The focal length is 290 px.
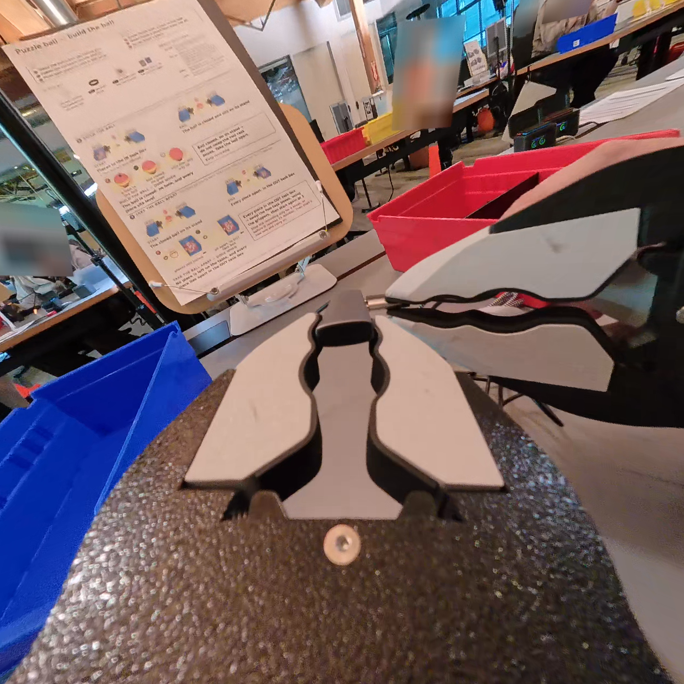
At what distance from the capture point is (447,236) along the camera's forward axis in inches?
13.82

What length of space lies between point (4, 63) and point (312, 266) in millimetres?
6795

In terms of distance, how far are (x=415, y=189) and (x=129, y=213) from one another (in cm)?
44.3

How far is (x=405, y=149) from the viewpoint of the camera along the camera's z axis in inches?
71.66

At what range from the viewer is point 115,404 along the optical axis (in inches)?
16.85

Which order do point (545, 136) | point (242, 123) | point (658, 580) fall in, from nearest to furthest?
point (658, 580)
point (242, 123)
point (545, 136)

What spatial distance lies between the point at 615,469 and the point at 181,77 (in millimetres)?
695

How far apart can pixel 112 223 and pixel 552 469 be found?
0.558 m

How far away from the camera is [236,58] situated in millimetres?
468

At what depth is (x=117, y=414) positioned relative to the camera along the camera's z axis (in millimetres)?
436

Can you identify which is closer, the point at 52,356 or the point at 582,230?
the point at 582,230

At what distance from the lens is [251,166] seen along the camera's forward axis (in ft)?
1.521

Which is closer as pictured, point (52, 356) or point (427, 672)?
point (427, 672)

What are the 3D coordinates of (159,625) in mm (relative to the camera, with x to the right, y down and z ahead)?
(-25, 39, 41)

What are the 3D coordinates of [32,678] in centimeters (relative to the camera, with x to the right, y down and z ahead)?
(-4.1, 4.5, 4.0)

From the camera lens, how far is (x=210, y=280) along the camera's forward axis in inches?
17.37

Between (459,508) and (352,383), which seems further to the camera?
(352,383)

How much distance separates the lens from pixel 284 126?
47.6cm

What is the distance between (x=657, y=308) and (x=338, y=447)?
237mm

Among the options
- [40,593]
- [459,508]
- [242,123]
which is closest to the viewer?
[459,508]

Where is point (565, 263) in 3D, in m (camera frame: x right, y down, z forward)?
(0.077, -0.027, 0.101)

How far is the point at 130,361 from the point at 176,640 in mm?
460

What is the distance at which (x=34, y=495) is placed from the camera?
1.079 ft
